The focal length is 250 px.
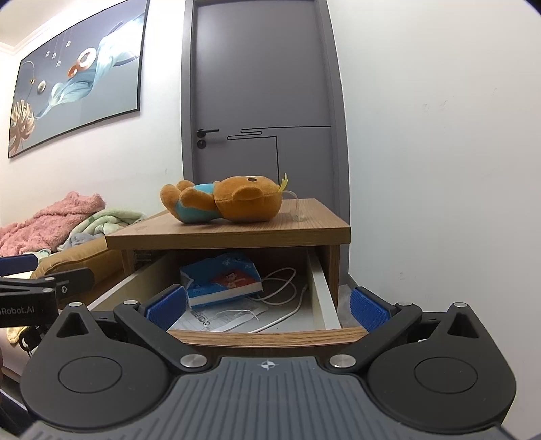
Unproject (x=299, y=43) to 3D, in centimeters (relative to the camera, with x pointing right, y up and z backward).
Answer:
(19.5, 112.5, -124.7)

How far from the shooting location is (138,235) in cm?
35.9

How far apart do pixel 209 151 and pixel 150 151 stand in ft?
1.163

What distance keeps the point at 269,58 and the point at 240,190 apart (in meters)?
1.329

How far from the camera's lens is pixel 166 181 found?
135.2cm

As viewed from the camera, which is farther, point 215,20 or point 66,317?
point 215,20

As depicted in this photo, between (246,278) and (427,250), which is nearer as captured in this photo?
(246,278)

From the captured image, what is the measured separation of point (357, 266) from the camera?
4.269ft

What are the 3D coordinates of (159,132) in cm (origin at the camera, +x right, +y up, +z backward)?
(-62.2, 54.6, -129.0)

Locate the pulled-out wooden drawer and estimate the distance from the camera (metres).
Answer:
[325, 294], 0.288 metres

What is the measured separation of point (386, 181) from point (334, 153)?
0.544 metres

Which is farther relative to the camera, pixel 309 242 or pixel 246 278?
pixel 246 278

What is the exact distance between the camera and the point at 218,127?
4.420ft

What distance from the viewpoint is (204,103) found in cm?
131.4

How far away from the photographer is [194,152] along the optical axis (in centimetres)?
133.7

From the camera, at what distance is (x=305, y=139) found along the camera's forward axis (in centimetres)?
137.4

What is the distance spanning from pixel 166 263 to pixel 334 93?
4.207 ft

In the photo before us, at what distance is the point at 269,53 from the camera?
4.140 ft
